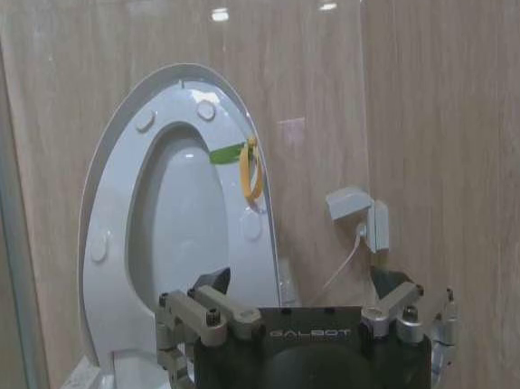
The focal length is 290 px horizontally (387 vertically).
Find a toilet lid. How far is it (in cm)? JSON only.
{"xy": [167, 217], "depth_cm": 63.4}
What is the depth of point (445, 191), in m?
0.51
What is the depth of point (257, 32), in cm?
89.2
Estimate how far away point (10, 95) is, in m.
0.88
